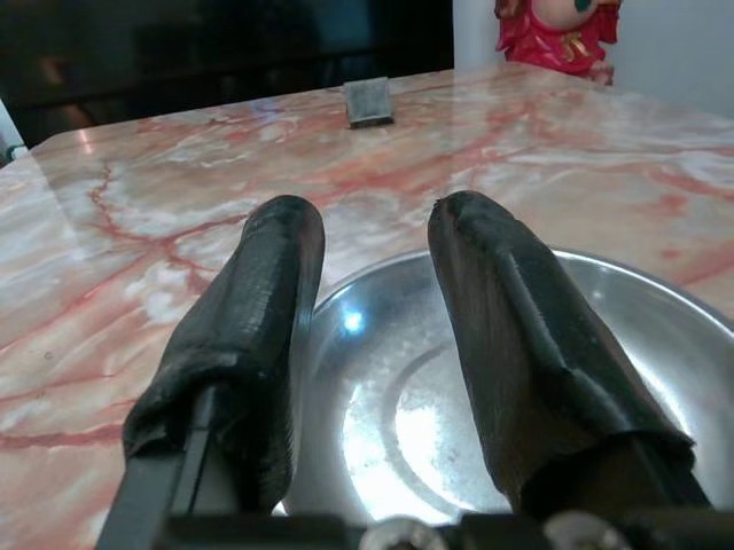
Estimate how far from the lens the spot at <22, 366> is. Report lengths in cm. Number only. 27.2
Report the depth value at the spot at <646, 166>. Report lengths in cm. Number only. 40.1
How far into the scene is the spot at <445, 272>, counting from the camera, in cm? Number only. 9.2
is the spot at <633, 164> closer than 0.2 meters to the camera no
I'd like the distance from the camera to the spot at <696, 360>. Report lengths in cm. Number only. 18.5
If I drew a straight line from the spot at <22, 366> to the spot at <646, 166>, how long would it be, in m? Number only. 0.486
